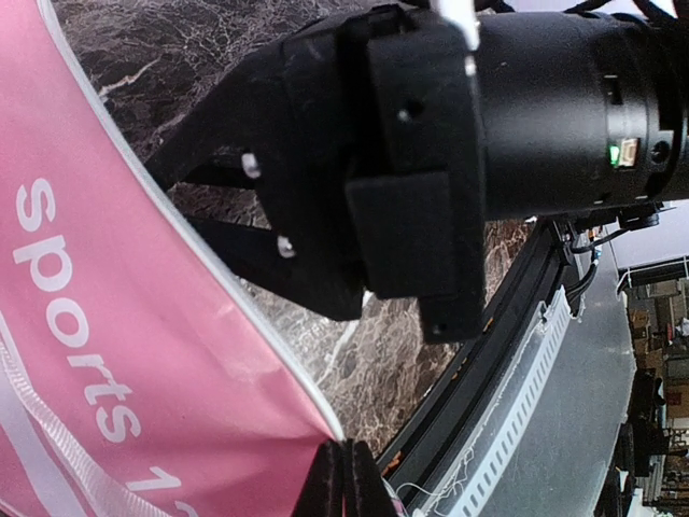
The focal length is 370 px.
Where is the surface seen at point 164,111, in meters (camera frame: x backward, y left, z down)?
(-0.152, 0.081, -0.070)

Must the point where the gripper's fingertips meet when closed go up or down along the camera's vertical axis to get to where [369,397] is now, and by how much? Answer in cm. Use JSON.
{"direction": "down", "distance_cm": 2.1}

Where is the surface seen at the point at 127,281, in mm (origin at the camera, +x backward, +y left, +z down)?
(-94, 59, 6)

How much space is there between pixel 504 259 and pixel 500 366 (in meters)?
0.09

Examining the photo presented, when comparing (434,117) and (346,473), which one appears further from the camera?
(346,473)

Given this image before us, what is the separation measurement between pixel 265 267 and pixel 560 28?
9.4 cm

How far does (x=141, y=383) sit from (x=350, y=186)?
0.09 meters

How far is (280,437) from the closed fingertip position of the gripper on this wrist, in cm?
1.8

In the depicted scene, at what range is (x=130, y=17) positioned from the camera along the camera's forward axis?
5.70 inches

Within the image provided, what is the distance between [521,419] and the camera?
0.916 ft

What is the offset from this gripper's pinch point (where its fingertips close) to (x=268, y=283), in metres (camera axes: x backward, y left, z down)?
(-0.002, 0.020, -0.048)

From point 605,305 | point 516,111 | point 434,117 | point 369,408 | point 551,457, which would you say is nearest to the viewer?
point 434,117

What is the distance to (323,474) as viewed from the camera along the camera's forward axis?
7.3 centimetres

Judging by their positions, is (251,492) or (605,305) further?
(605,305)

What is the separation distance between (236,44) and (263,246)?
149 mm

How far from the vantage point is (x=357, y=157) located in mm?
61

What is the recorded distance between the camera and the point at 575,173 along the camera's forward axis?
0.225 feet

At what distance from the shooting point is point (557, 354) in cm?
34.2

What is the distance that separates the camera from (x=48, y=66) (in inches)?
3.43

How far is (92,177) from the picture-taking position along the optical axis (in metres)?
0.09

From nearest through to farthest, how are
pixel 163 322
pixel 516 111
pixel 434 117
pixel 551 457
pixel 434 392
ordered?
pixel 434 117
pixel 516 111
pixel 163 322
pixel 434 392
pixel 551 457

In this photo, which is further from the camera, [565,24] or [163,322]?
[163,322]

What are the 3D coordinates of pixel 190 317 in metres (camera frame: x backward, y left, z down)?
(-0.093, 0.039, 0.015)

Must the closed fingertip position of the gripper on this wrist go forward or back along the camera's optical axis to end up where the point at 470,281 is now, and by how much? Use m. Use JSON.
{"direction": "back", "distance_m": 0.029}

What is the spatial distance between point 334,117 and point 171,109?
13.2 cm

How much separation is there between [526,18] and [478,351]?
0.24m

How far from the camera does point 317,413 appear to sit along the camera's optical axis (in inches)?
3.49
